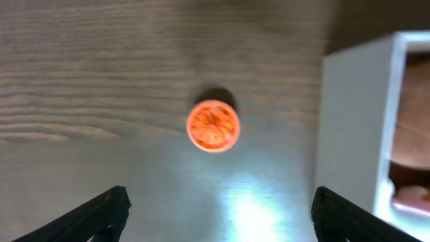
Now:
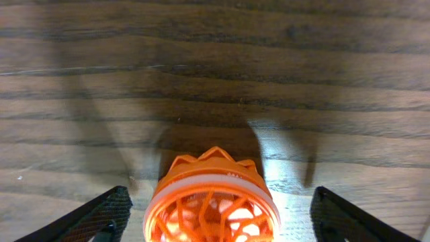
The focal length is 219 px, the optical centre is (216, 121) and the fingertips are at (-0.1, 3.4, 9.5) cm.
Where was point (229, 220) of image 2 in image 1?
[220, 124]
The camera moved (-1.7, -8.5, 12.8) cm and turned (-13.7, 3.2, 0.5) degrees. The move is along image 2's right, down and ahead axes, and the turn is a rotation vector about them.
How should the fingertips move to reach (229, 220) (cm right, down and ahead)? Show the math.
In image 1: (220, 124)
Lens distortion: small
Without the rotation = (220, 124) rotated by (13.7, -3.2, -0.5) degrees = (207, 71)
Parallax in y = 71 − 220 = -149 px
Pixels from centre = 71 − 121 = -50 px
Depth = (focal length × move down − pixels from centre × move ahead) / parallax = (219 × (-8.5) − (-50) × 12.8) / (-149) = (-1861.5 − (-640)) / (-149) = -1221.5 / (-149) = 8.2 cm
Right of the camera = (x − centre x) × depth / focal length = (229 − 216) × 8.2 / 219 = 0.5 cm
Down from the camera = (y − centre y) × depth / focal length = (220 − 121) × 8.2 / 219 = 3.7 cm
Offset = (right, down, depth) − fingertips = (0.5, 3.7, 8.2) − (-0.1, 3.4, 9.5) = (0.6, 0.3, -1.3) cm
Between the fingers? yes
